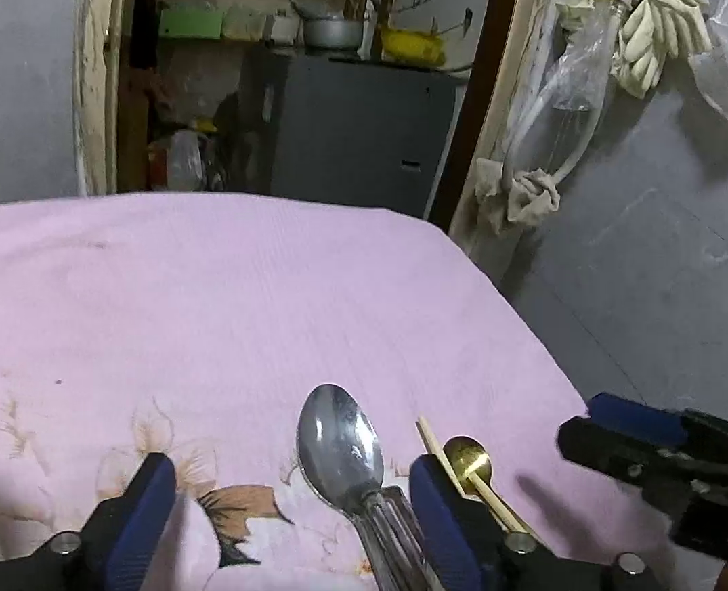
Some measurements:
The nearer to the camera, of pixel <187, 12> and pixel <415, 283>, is pixel <415, 283>.
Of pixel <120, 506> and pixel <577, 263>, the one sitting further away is pixel <577, 263>.
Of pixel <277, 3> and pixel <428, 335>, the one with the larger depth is pixel <277, 3>.
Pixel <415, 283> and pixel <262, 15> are 178.5 cm apart.
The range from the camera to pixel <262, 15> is 151.0 cm.
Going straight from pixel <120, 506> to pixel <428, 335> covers 20.7 cm.
